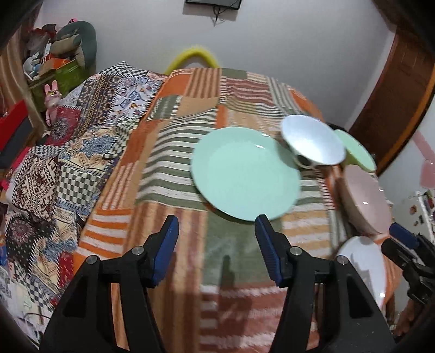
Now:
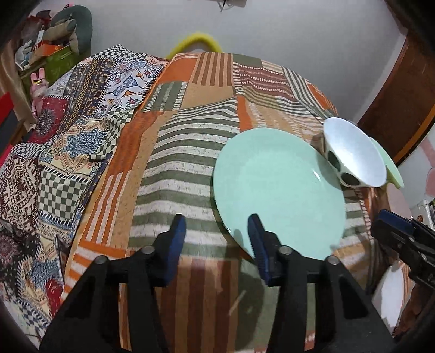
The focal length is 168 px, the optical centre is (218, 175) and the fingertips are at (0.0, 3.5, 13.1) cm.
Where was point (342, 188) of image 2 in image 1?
[300, 169]
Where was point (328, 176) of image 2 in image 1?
[285, 159]
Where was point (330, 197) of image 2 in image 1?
[285, 175]
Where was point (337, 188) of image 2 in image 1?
[293, 168]
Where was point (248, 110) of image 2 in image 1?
[225, 116]
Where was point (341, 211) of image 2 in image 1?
[295, 185]
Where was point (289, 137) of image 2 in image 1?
[251, 132]
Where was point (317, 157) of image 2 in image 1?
[276, 146]
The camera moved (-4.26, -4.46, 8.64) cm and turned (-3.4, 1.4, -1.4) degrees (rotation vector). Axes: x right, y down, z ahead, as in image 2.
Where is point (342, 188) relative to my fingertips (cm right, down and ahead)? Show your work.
Match in image 1: (300, 169)
Lens distortion: too large to triangulate
Estimated depth ≈ 20.6 cm
Right of the camera ≈ 19.2 cm
Down from the camera ≈ 2.0 cm
Offset = (right, down, depth) - fingertips = (19.2, 2.0, 20.6) - (0.0, 3.5, 13.1) = (19.2, -1.5, 7.5) cm
Would the fingertips close on that exact spot? no
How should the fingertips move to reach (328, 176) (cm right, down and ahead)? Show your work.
Match in image 1: (285, 159)
Lens distortion: too large to triangulate
Estimated depth ≈ 20.9 cm
Right of the camera ≈ 16.3 cm
Down from the camera ≈ 0.1 cm
Offset = (right, down, depth) - fingertips = (16.3, 0.1, 20.9) - (0.0, 3.5, 13.1) = (16.3, -3.4, 7.8) cm
Would the fingertips close on that exact spot? no
